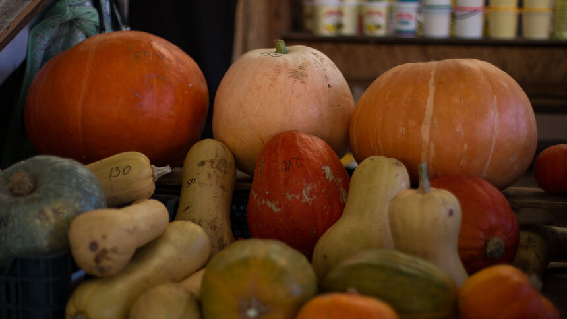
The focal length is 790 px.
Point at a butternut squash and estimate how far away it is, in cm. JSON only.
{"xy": [362, 213], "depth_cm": 130.0}
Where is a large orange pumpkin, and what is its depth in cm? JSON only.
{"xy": [447, 120], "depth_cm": 143.6}
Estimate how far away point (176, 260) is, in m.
1.24
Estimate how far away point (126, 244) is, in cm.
114.7
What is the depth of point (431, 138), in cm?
144.3
